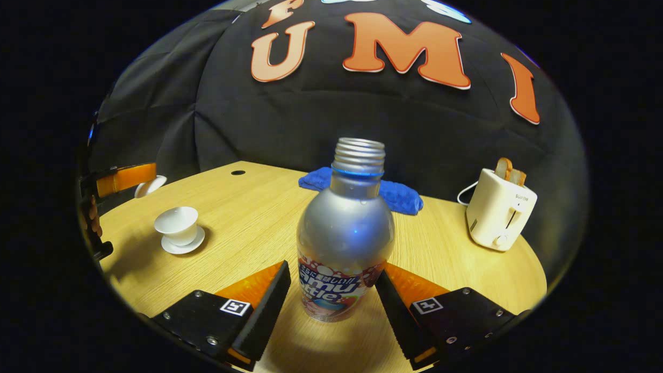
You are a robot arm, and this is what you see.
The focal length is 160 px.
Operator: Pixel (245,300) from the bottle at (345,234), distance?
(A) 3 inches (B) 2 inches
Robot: A
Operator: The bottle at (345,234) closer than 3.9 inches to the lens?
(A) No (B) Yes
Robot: B
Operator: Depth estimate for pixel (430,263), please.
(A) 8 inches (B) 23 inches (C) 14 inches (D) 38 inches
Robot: A
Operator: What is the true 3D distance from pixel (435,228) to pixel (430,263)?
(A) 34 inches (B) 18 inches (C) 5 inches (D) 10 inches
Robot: C
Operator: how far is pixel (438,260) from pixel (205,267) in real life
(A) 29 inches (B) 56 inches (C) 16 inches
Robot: C
